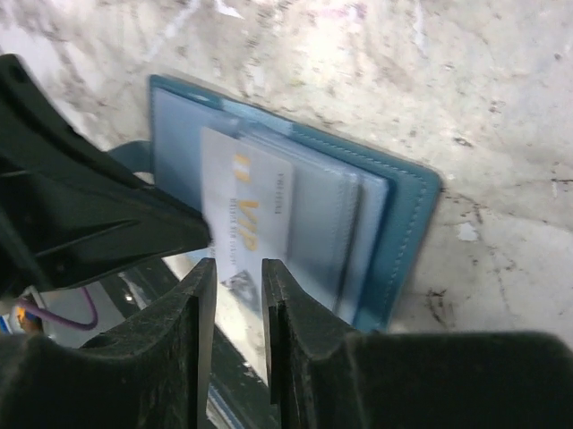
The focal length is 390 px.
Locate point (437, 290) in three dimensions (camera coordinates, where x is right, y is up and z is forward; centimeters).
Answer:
(5.0, -2.5, 13.3)

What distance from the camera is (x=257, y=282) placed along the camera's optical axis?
18.3 cm

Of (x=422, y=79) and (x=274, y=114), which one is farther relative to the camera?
(x=274, y=114)

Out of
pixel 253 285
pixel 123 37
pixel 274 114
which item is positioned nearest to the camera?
pixel 274 114

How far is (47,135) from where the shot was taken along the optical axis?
16.4 centimetres

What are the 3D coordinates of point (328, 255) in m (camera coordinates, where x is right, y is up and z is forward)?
(0.015, -0.015, 0.147)

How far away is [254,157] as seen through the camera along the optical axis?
156 mm

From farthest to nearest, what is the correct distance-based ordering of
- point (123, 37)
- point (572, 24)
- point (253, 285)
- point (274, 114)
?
point (123, 37)
point (253, 285)
point (274, 114)
point (572, 24)

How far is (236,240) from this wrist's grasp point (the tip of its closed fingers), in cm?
3.5

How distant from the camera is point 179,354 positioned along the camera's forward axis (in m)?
0.072

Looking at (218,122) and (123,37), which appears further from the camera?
(123,37)

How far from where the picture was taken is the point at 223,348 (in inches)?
9.88

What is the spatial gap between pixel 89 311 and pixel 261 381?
0.979 ft

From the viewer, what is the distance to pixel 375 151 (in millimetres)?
133

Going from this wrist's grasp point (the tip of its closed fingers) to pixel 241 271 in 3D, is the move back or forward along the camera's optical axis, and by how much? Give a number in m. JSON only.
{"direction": "forward", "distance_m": 0.040}

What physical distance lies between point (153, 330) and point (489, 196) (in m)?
0.096

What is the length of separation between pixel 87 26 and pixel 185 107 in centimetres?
14.0

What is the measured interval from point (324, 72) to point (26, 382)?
0.131m

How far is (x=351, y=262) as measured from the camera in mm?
141

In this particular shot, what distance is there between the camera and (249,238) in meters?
0.175

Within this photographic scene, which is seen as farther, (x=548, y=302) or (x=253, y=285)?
(x=253, y=285)

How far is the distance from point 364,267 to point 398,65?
0.067 meters

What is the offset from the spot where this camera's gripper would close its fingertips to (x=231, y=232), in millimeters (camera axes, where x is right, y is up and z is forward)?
(-8, 11, 35)

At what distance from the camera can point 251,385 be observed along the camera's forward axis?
23.9cm

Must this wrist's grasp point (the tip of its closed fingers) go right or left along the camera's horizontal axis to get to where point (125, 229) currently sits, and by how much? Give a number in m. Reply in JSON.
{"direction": "left", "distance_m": 0.059}

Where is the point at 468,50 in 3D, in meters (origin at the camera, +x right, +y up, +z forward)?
(0.048, 0.044, 0.106)

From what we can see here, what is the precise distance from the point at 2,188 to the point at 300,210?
123 mm
